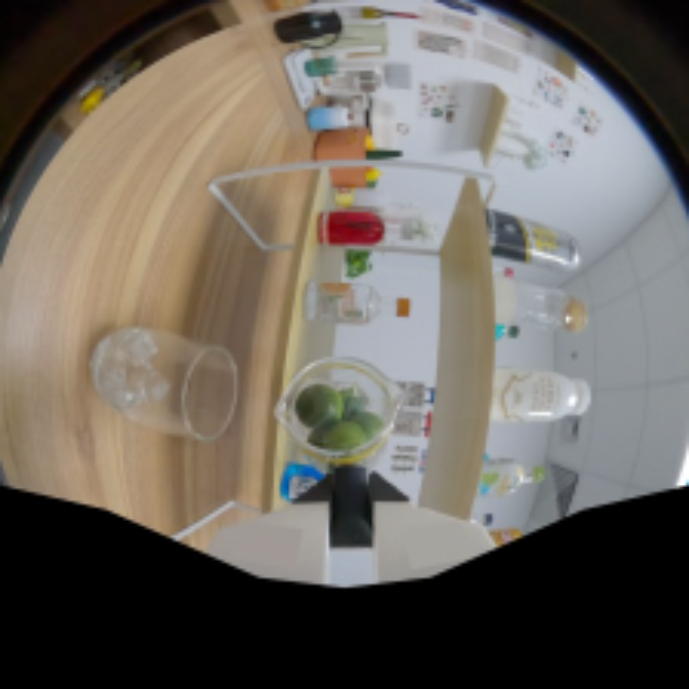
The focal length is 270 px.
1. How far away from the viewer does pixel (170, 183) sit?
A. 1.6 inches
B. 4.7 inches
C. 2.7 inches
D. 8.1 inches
D
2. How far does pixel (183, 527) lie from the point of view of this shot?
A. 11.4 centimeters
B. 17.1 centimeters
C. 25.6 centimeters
C
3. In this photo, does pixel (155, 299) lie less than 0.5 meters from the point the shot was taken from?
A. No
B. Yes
B
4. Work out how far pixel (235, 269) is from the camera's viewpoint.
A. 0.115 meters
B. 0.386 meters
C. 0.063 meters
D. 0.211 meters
B
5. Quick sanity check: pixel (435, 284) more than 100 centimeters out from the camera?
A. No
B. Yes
B
